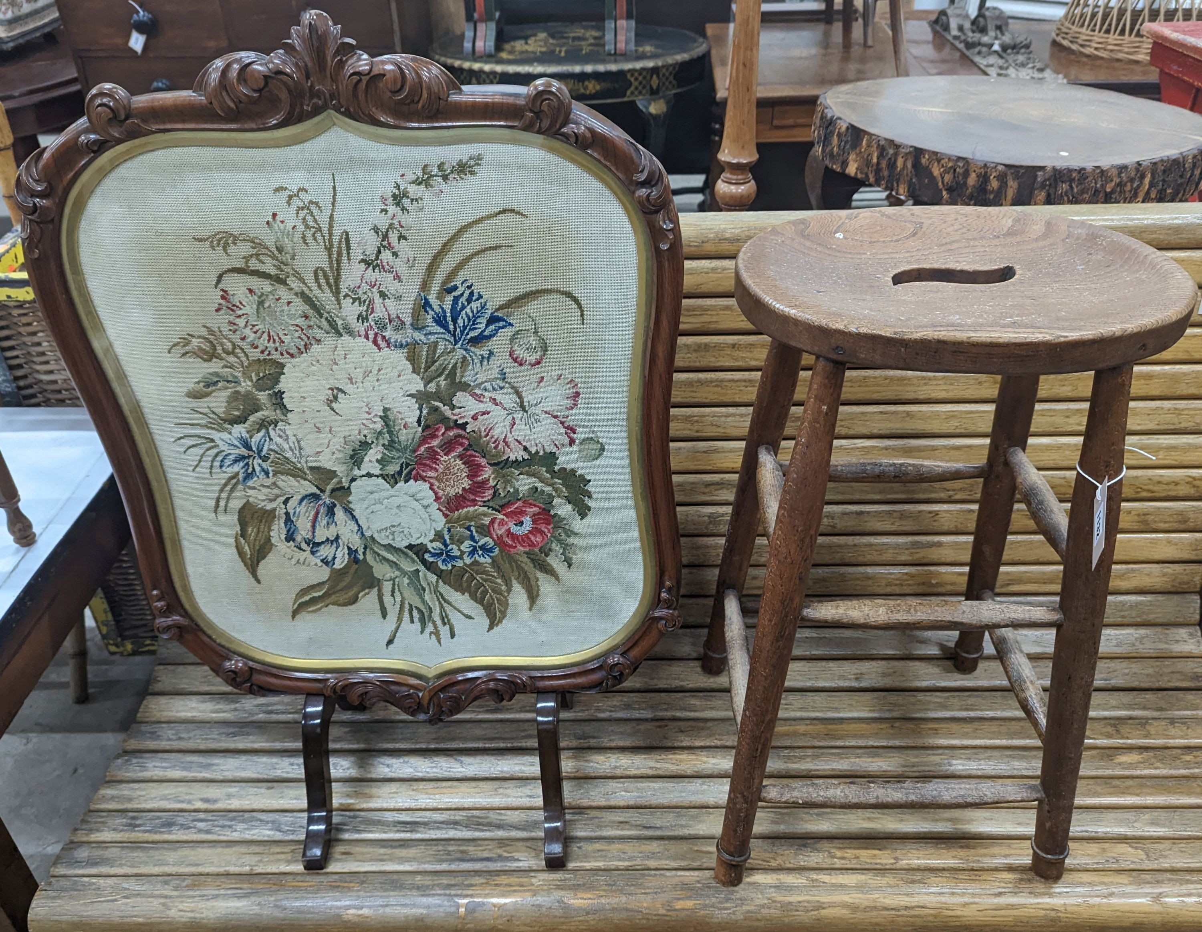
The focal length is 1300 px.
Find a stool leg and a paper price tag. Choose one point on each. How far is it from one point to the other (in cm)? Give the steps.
Stool leg: at (779, 611), depth ≈ 104.1 cm
Paper price tag: at (1099, 523), depth ≈ 101.7 cm
Difference in the image plane ≈ 25.7 cm
Depth difference = 104.1 − 101.7 = 2.4 cm
Distance = √(difference in the image plane² + depth difference²) = √(25.7² + 2.4²) = 25.8 cm
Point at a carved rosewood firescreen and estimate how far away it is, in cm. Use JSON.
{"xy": [378, 378], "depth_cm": 112.3}
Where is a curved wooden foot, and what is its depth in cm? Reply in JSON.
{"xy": [317, 779], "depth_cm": 123.7}
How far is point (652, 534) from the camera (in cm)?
119.2
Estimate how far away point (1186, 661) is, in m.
1.407
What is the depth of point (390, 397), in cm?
113.2
